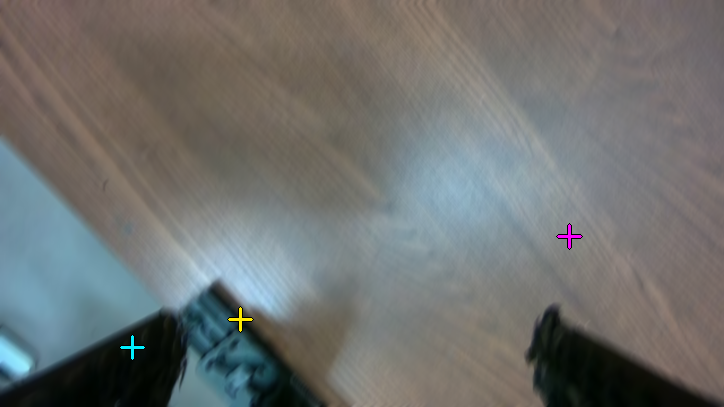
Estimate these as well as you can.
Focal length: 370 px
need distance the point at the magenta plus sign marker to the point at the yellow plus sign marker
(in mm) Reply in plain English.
364 mm
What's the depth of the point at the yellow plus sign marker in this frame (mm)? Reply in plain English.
Close to 396 mm.
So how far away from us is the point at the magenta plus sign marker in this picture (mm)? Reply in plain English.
I'd say 389 mm.
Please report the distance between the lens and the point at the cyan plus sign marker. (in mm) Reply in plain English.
I'd say 77 mm.
